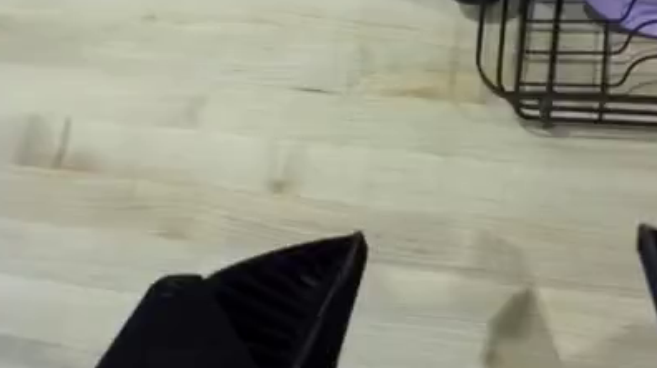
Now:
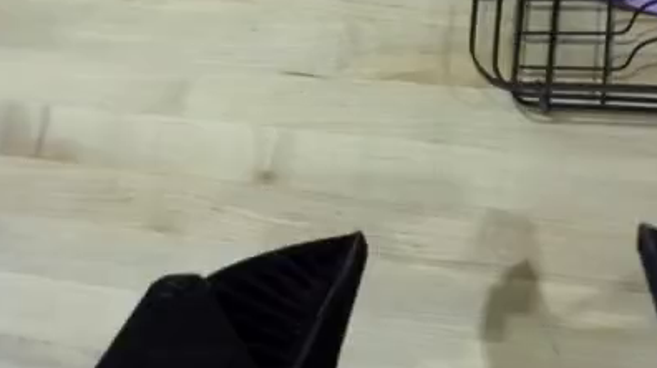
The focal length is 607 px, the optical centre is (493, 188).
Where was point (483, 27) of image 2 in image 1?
[488, 46]
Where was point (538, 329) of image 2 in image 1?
[538, 333]
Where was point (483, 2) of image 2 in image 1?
[488, 24]
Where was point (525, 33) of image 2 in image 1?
[527, 53]
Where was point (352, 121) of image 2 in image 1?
[362, 135]
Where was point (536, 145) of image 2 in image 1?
[537, 157]
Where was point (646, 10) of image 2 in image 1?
[640, 32]
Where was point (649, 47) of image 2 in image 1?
[644, 65]
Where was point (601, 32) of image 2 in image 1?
[598, 52]
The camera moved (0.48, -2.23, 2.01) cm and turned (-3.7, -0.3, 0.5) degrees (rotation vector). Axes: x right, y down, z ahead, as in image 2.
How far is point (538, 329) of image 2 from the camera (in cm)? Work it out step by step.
Match in image 1: (538, 333)
Lens distortion: small
Without the rotation = (538, 333) rotated by (3.7, 0.3, -0.5) degrees = (542, 292)
Shift in y = 292 − 329 = -37 px
Pixels from centre = 292 − 188 = 104 px
Depth = (focal length × move down − pixels from centre × move ahead) ÷ shift = (607 × (-2.23) − 104 × 2.01) ÷ (-37) = (-1353.61 − 209.04) ÷ (-37) = -1562.65 ÷ (-37) = 42.2 cm
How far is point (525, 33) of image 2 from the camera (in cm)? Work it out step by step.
Match in image 1: (527, 53)
Lens distortion: small
Without the rotation = (527, 53) rotated by (3.7, 0.3, -0.5) degrees = (529, 11)
Shift in y = 11 − 33 = -22 px
Pixels from centre = 11 − 188 = -177 px
Depth = (focal length × move down − pixels from centre × move ahead) ÷ shift = (607 × (-2.23) − (-177) × 2.01) ÷ (-22) = (-1353.61 − (-355.77)) ÷ (-22) = -997.84 ÷ (-22) = 45.4 cm
